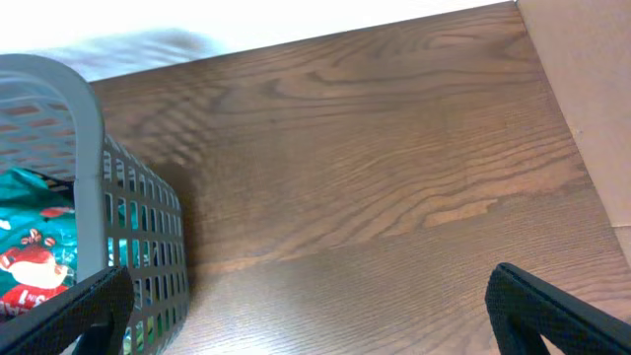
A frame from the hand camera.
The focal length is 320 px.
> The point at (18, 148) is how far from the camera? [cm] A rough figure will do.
I'd estimate 33 centimetres.
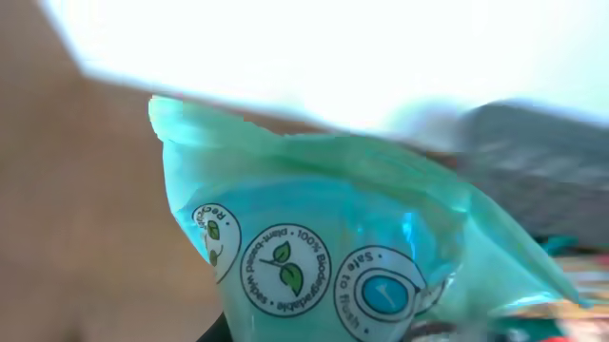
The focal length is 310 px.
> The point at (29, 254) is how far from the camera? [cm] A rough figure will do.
I'd estimate 44 centimetres.
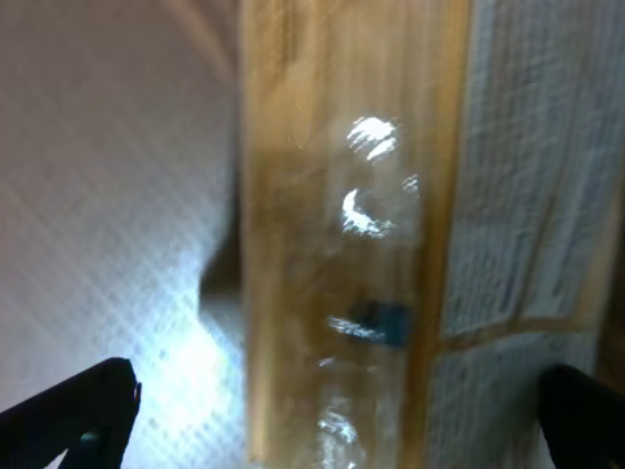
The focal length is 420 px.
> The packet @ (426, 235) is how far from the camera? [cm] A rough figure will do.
I'd estimate 7 centimetres.
